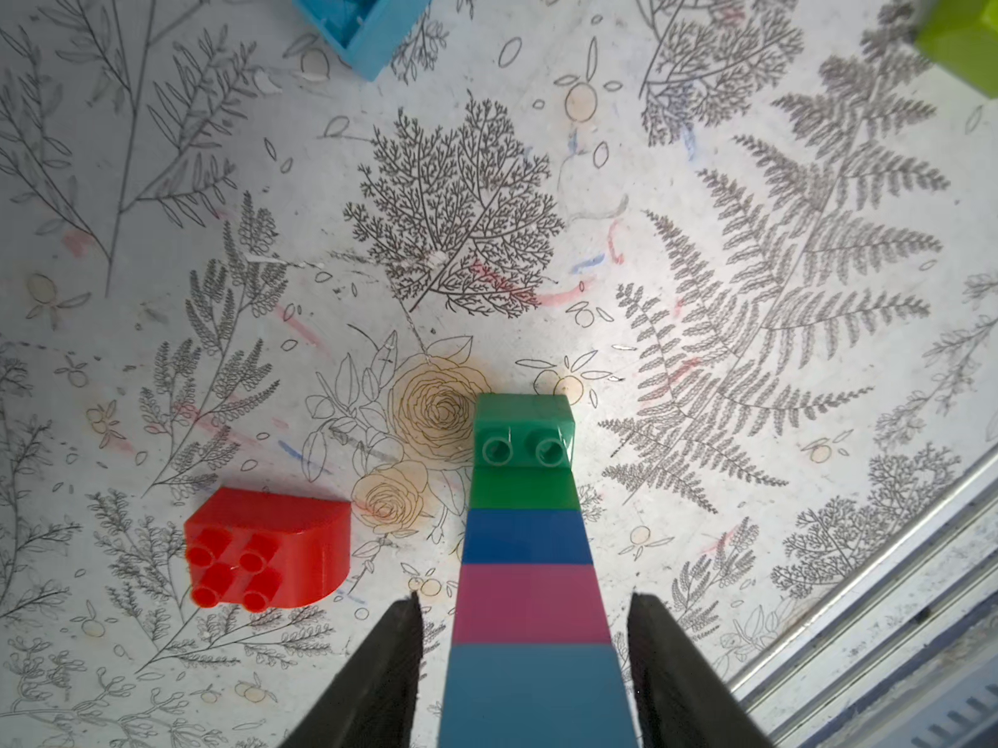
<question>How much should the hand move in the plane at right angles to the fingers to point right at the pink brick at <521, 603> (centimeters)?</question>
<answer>right by 0.1 and up by 0.6</answer>
